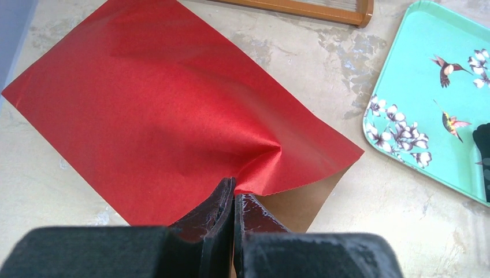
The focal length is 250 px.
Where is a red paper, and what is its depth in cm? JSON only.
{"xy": [166, 116], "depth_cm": 26.7}
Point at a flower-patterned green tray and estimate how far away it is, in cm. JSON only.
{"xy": [427, 109], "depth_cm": 42.1}
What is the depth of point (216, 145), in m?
0.25
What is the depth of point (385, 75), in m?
0.43
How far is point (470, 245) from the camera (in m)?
0.39
